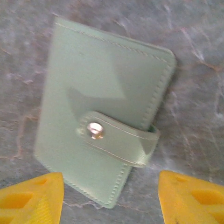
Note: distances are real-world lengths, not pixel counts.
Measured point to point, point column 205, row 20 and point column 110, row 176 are 10.9 cm apart.
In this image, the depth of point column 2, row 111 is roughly 18.2 cm.
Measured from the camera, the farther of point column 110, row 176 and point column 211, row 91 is point column 110, row 176.
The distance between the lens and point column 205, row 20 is 8.8 cm.
